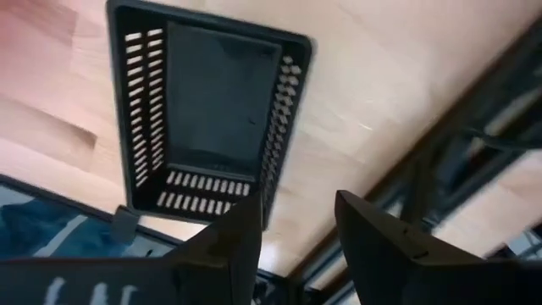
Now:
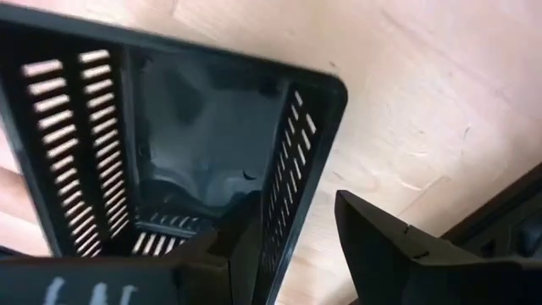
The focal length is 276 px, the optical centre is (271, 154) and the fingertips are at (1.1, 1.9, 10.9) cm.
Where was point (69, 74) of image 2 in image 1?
[143, 43]
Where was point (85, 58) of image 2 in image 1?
[151, 33]
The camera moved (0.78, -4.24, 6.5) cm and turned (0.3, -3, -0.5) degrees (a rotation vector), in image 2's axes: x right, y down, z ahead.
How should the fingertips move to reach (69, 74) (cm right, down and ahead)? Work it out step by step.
Match in image 1: (143, 43)
Lens distortion: small
Corrected for the turn = (143, 43) rotated by (-0.3, 3, 0.5) degrees = (161, 46)
Disparity in x = 161 − 69 = 92 px
Pixels from centre = 161 − 271 = -110 px
Depth = (focal length × move right − pixels from centre × move ahead) / disparity = (276 × 0.78 − (-110) × 6.5) / 92 = (215.28 − (-715)) / 92 = 930.28 / 92 = 10.1 cm
Right of the camera = (x − centre x) × depth / focal length = (69 − 271) × 10.1 / 276 = -7.4 cm
Down from the camera = (y − centre y) × depth / focal length = (74 − 154) × 10.1 / 276 = -2.9 cm
Offset = (right, down, depth) − fingertips = (-7.4, -2.9, 10.1) − (1.1, 1.9, 10.9) = (-8.5, -4.8, -0.8) cm
Between the fingers? no
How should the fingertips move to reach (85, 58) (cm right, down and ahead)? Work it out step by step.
Match in image 1: (151, 33)
Lens distortion: small
Corrected for the turn = (151, 33) rotated by (-0.3, 3, 0.5) degrees = (169, 36)
Disparity in x = 169 − 85 = 84 px
Pixels from centre = 169 − 271 = -102 px
Depth = (focal length × move right − pixels from centre × move ahead) / disparity = (276 × 0.78 − (-102) × 6.5) / 84 = (215.28 − (-663)) / 84 = 878.28 / 84 = 10.5 cm
Right of the camera = (x − centre x) × depth / focal length = (85 − 271) × 10.5 / 276 = -7.1 cm
Down from the camera = (y − centre y) × depth / focal length = (58 − 154) × 10.5 / 276 = -3.7 cm
Offset = (right, down, depth) − fingertips = (-7.1, -3.7, 10.5) − (1.1, 1.9, 10.9) = (-8.2, -5.6, -0.4) cm
Between the fingers? no
